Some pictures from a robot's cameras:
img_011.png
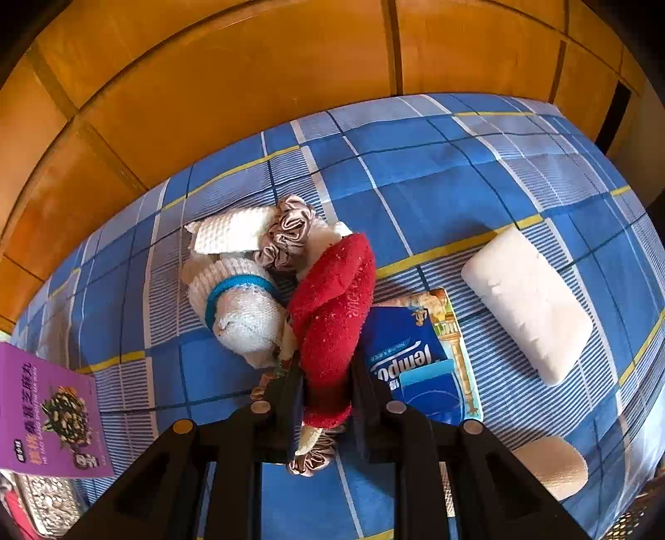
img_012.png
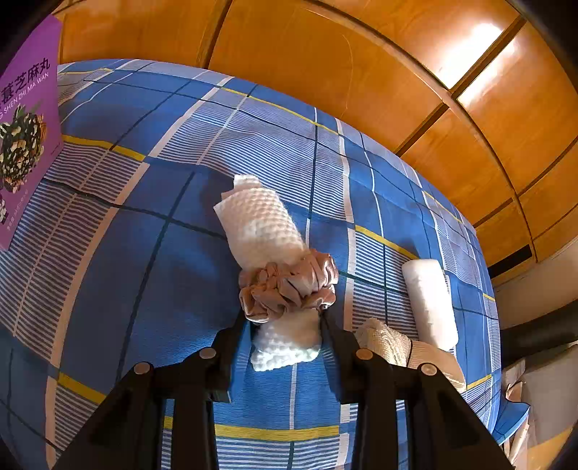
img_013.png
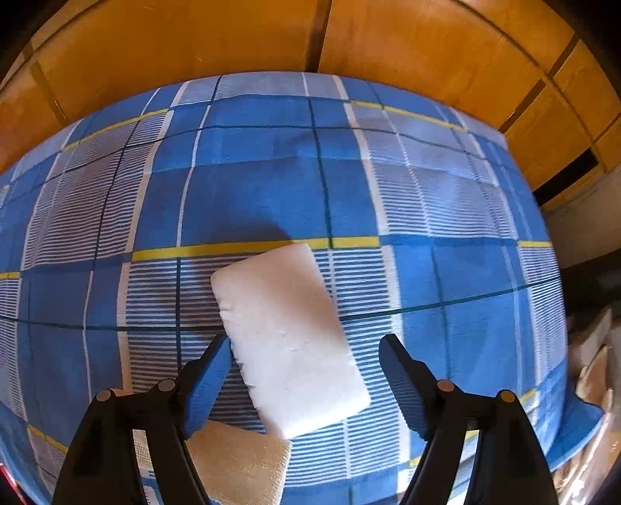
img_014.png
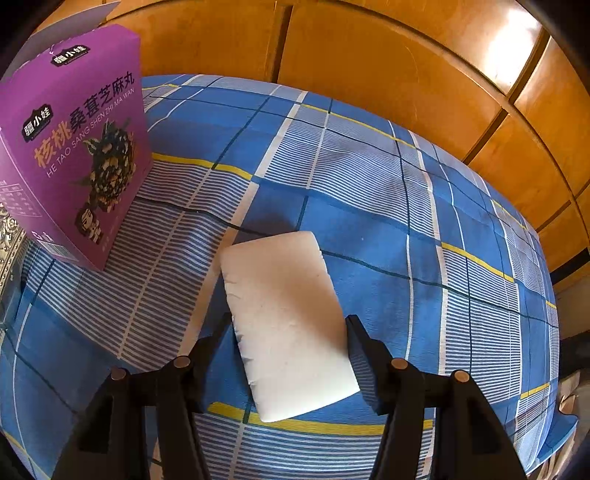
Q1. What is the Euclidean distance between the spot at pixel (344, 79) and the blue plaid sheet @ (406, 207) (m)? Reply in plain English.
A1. distance from the spot at pixel (344, 79) to the blue plaid sheet @ (406, 207) is roughly 0.280 m

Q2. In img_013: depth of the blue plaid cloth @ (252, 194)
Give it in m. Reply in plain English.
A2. The range from the camera to the blue plaid cloth @ (252, 194) is 0.188 m.

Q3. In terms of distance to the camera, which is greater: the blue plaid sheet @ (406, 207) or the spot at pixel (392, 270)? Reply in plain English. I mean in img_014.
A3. Of the blue plaid sheet @ (406, 207) and the spot at pixel (392, 270), the more remote from the camera is the blue plaid sheet @ (406, 207).

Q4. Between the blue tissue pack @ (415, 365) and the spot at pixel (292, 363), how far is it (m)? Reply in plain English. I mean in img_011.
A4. The blue tissue pack @ (415, 365) lies at a distance from the spot at pixel (292, 363) of about 0.055 m.

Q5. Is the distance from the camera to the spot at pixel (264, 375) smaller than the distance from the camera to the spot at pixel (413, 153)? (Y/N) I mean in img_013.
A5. Y

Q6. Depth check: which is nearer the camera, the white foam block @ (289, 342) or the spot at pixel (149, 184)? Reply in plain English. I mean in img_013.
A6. For the white foam block @ (289, 342) versus the spot at pixel (149, 184), closer to the camera is the white foam block @ (289, 342).

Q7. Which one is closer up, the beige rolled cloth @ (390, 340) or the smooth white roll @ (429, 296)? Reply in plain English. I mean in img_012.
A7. Of the smooth white roll @ (429, 296) and the beige rolled cloth @ (390, 340), the one nearer the lens is the beige rolled cloth.

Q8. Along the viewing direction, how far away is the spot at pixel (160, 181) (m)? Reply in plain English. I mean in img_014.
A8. The estimated depth of the spot at pixel (160, 181) from the camera is 0.173 m.

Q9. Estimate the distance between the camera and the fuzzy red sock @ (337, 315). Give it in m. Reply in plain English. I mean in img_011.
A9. The scene depth at the fuzzy red sock @ (337, 315) is 0.100 m.

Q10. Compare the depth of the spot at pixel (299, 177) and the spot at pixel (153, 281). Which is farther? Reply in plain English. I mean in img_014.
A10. Of the spot at pixel (299, 177) and the spot at pixel (153, 281), the more remote from the camera is the spot at pixel (299, 177).

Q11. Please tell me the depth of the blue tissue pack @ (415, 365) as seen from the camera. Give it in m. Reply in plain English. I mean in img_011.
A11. The z-distance from the camera to the blue tissue pack @ (415, 365) is 0.108 m.

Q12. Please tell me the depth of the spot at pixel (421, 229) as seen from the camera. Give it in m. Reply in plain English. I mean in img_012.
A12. The spot at pixel (421, 229) lies at roughly 0.248 m from the camera.

